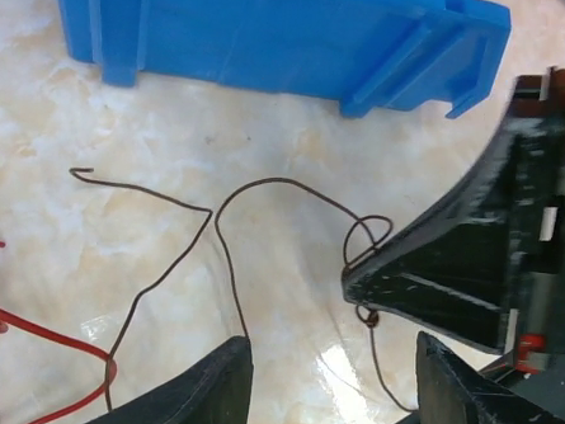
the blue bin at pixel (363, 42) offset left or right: right 0.015m
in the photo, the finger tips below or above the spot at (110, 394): above
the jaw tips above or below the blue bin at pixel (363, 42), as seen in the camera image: below
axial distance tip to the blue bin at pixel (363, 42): 0.167m
